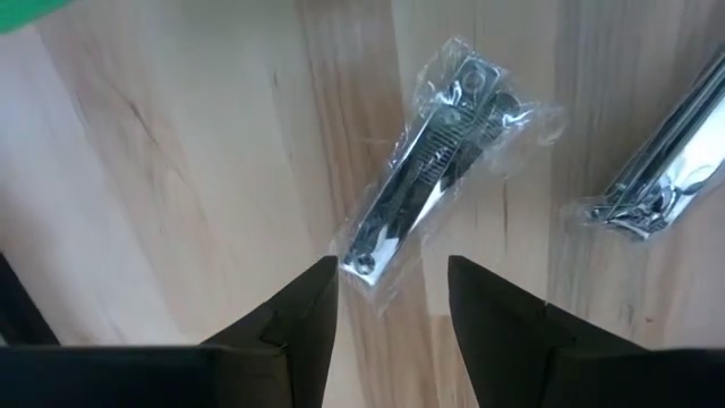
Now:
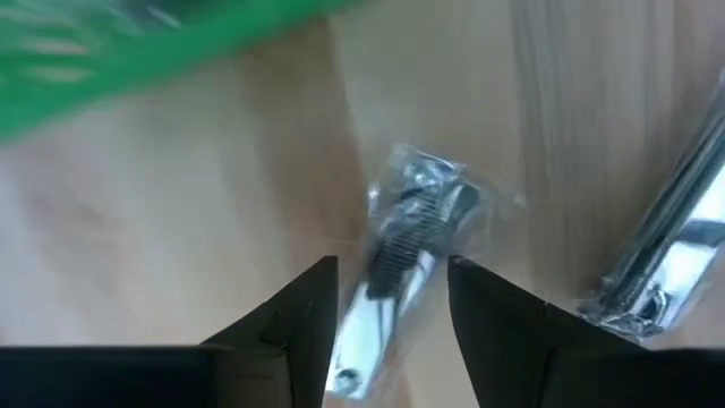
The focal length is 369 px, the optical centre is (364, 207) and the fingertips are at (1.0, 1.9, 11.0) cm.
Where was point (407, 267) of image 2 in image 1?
[440, 167]
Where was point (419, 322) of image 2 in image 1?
[443, 218]
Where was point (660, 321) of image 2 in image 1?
[668, 214]
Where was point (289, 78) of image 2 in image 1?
out of view
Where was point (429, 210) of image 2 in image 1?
[470, 107]
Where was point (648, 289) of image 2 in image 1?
[658, 187]
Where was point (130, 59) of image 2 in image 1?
out of view
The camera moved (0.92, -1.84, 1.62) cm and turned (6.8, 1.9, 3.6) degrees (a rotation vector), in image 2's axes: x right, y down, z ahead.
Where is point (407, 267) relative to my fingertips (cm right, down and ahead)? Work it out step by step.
In image 1: (440, 167)
Lens distortion: small
Corrected for the turn = (440, 167) rotated by (-6.8, -1.9, -3.6) degrees = (426, 207)
Shift in y = 207 − 267 = -60 px
Pixels from centre = 207 − 207 = 0 px
Depth = (focal length × move down − pixels from centre × move ahead) ÷ shift = (369 × (-1.84) − 0 × 1.62) ÷ (-60) = (-678.96 − 0) ÷ (-60) = -678.96 ÷ (-60) = 11.3 cm
Right of the camera = (x − centre x) × depth ÷ focal length = (407 − 364) × 11.3 ÷ 369 = 1.3 cm
Down from the camera = (y − centre y) × depth ÷ focal length = (267 − 207) × 11.3 ÷ 369 = 1.8 cm
Offset = (right, down, depth) − fingertips = (1.3, 1.8, 11.3) − (1.0, 1.9, 11.0) = (0.3, -0.1, 0.3) cm
If I closed now, would that point be between the fingertips? yes
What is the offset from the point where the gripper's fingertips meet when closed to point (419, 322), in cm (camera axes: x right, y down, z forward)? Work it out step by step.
In image 1: (443, 218)
Lens distortion: small
Corrected for the turn = (443, 218) rotated by (-6.8, -1.9, -3.6) degrees = (433, 257)
Shift in y = 257 − 322 = -65 px
Pixels from centre = 257 − 207 = 50 px
Depth = (focal length × move down − pixels from centre × move ahead) ÷ shift = (369 × (-1.84) − 50 × 1.62) ÷ (-65) = (-678.96 − 81) ÷ (-65) = -759.96 ÷ (-65) = 11.7 cm
Right of the camera = (x − centre x) × depth ÷ focal length = (419 − 364) × 11.7 ÷ 369 = 1.7 cm
Down from the camera = (y − centre y) × depth ÷ focal length = (322 − 207) × 11.7 ÷ 369 = 3.6 cm
Offset = (right, down, depth) − fingertips = (1.7, 3.6, 11.7) − (1.0, 1.9, 11.0) = (0.7, 1.7, 0.7) cm
If I closed now, would that point be between the fingertips? no
